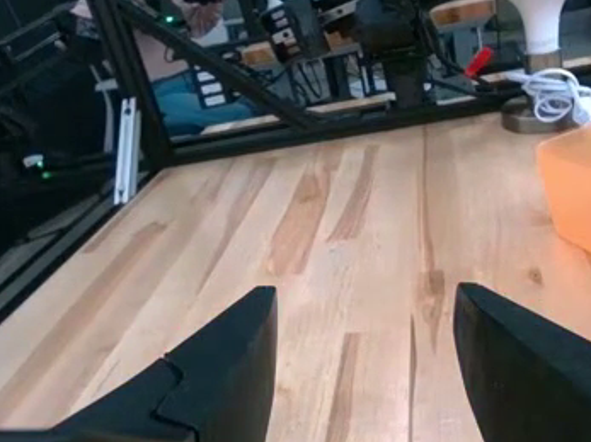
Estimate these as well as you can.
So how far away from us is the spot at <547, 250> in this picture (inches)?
Around 15.3 inches.
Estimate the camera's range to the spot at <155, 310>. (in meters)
Around 0.455 meters.
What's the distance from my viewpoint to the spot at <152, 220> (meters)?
Around 0.635 meters.
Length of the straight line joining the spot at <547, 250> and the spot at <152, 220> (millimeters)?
Around 421 millimeters.
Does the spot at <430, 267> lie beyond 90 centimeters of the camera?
No.
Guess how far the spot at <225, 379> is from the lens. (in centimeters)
Around 7.0 centimeters.
